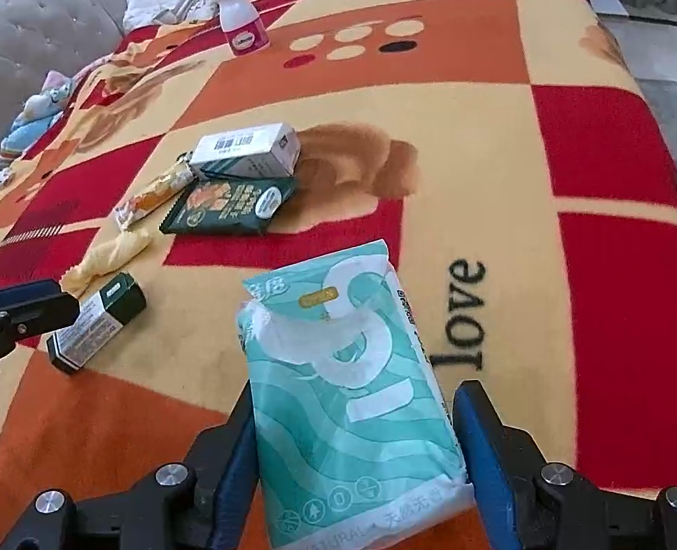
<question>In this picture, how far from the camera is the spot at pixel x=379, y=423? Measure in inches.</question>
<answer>Depth: 3.7 inches.</answer>
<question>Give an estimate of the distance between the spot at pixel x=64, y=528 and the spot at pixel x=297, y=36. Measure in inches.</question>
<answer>Close to 20.7 inches.</answer>
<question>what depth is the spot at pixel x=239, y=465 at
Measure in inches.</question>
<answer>It's 3.2 inches away.</answer>
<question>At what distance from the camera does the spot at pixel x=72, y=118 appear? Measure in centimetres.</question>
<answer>Estimated at 79.3 centimetres.</answer>
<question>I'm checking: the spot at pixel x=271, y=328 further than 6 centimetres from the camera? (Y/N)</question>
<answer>Y</answer>
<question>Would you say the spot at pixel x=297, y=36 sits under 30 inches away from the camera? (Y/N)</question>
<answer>Y</answer>
